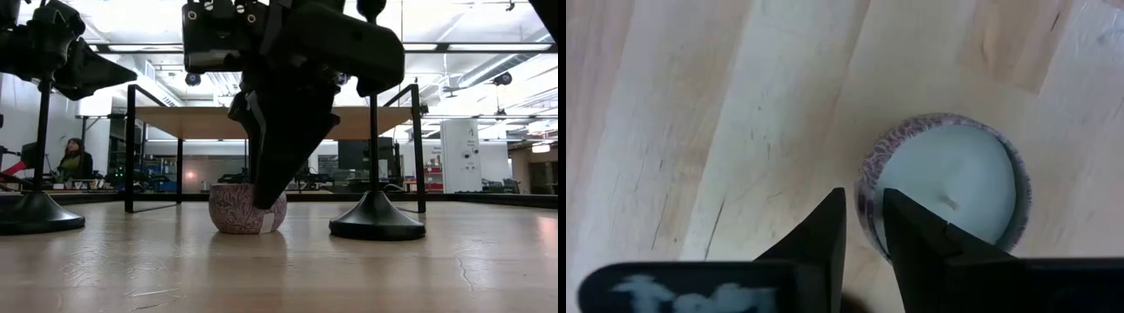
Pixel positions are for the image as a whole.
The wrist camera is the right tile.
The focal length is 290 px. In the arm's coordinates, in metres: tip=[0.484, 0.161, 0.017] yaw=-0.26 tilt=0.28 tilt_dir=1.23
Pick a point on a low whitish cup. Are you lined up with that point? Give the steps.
Low whitish cup: at (945, 188)
Where the gripper would land: (870, 204)
Offset right in the image ≈ 0.031 m
Offset up in the image ≈ 0.005 m
Image right, in the arm's axes = (cos(yaw), sin(yaw)) = (cos(-0.26), sin(-0.26)) = (0.966, -0.257)
Image up, in the arm's axes = (-sin(yaw), cos(yaw)) = (0.257, 0.966)
Move = offset right × image right + offset up × image up = 0.031 × (0.966, -0.257) + 0.005 × (0.257, 0.966) = (0.031, -0.003) m
Target = tip + move = (0.484, 0.161) + (0.031, -0.003) = (0.515, 0.158) m
Distance to move = √(0.031² + (-0.003)²) = 0.031 m
Lined up (within 0.02 m)? 0.031 ≥ 0.02, so no
